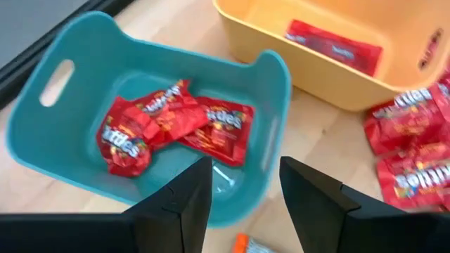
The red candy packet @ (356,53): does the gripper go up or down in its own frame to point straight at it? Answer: up
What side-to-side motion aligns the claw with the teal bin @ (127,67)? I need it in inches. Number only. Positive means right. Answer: -5
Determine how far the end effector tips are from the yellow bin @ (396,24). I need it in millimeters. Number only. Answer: 271
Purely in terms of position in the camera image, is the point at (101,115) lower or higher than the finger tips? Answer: higher
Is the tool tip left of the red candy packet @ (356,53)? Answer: yes
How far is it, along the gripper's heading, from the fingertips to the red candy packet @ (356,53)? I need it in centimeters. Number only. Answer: 18
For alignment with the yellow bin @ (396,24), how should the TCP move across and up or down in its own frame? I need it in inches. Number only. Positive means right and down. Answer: 7, -3
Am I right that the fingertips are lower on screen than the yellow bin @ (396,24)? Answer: yes
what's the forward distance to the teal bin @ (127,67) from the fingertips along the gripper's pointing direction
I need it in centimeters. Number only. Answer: 17
